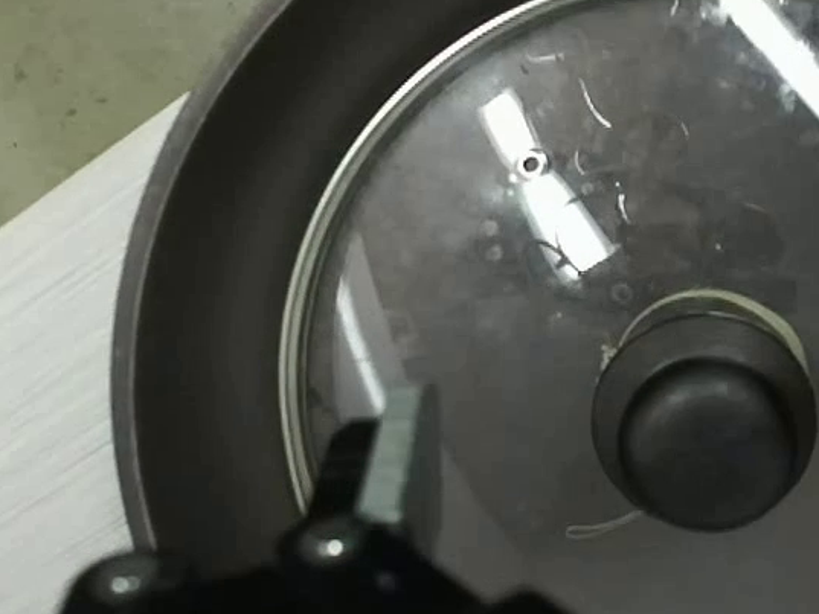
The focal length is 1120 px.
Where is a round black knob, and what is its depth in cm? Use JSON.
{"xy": [702, 410], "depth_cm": 27.4}
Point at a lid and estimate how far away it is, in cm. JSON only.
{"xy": [708, 186], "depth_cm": 33.7}
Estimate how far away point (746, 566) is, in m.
0.355
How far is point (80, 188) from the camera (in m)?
0.359
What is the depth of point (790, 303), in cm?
34.0
